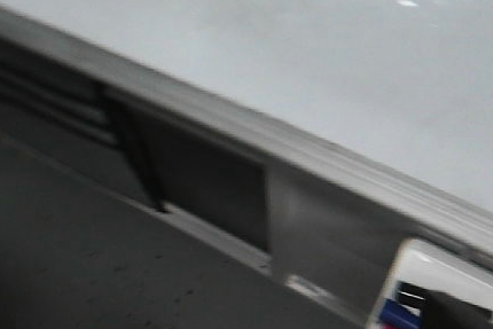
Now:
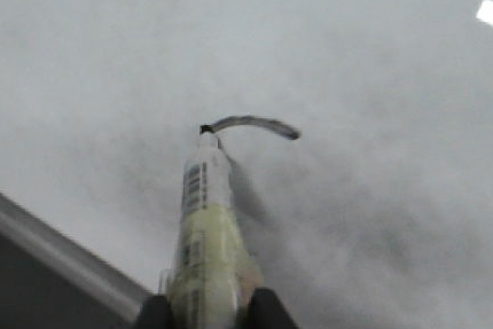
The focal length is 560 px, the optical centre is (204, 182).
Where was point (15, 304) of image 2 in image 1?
[0, 238]
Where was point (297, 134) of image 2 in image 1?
out of view
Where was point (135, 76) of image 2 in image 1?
out of view
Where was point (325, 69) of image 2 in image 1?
out of view
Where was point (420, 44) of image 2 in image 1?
out of view
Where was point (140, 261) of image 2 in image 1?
[95, 18]
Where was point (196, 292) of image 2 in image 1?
out of view
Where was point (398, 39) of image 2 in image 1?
out of view
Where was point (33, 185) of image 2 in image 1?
out of view
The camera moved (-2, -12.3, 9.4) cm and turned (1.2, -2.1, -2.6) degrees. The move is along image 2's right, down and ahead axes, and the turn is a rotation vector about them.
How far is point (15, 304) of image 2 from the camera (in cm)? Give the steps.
Same point in image 1: (0, 238)
Lens distortion: small
Without the rotation = (0, 238) rotated by (-1.2, 2.1, 2.6) degrees = (20, 240)
Parallax in y = 240 - 304 = -64 px
Pixels from centre = 240 - 182 = 58 px
Depth = (focal length * move down - pixels from centre * move ahead) / parallax = (560 * (-12.3) - 58 * 9.4) / (-64) = (-6888 - 545.2) / (-64) = -7433.2 / (-64) = 116.1 cm
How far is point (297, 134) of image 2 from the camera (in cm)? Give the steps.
Same point in image 1: out of view, so can't triangulate
Depth: about 17.7 cm
